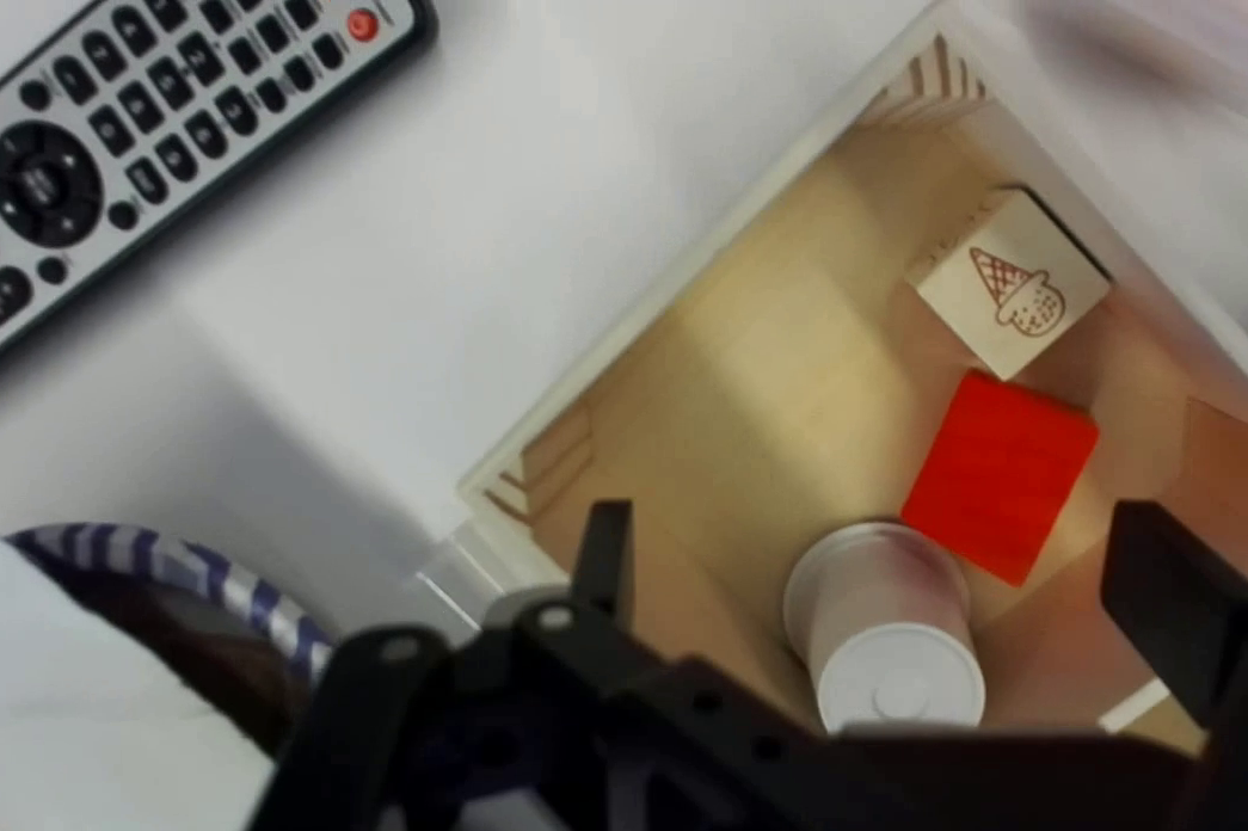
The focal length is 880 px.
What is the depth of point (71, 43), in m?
0.21
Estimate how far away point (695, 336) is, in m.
0.23
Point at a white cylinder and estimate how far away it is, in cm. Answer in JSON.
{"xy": [877, 592], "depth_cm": 21.1}
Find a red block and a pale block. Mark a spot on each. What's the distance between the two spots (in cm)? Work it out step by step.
Red block: at (1014, 443), depth: about 20.9 cm
Pale block: at (1009, 282), depth: about 19.4 cm
Offset across the image: about 3.6 cm
Depth offset = 20.9 - 19.4 = 1.5 cm
Distance = sqrt(offset across the image^2 + depth offset^2) = sqrt(3.6^2 + 1.5^2) = 3.9 cm
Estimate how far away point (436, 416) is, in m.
0.25
